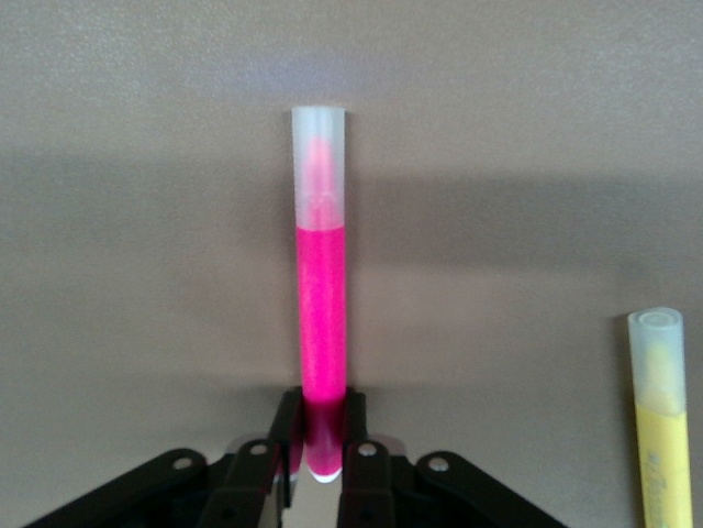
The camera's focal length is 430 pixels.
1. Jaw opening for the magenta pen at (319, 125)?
1.4 cm.
